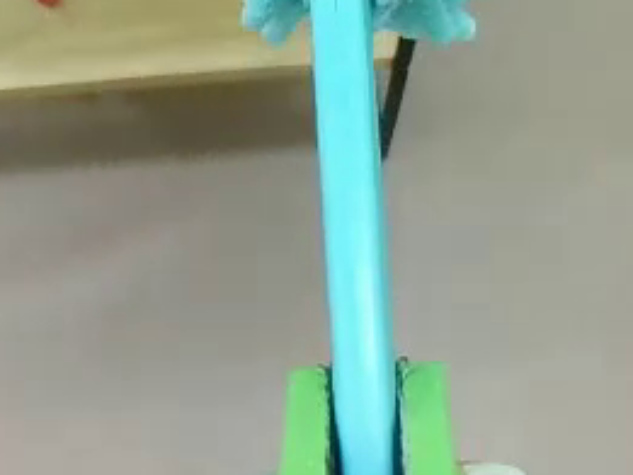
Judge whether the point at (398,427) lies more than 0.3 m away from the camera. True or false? False.
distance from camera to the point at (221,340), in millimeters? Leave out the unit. 625
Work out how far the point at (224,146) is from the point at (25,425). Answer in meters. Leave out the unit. 0.26
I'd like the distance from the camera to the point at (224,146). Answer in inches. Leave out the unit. 26
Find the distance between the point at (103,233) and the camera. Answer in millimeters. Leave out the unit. 644
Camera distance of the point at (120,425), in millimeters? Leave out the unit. 604
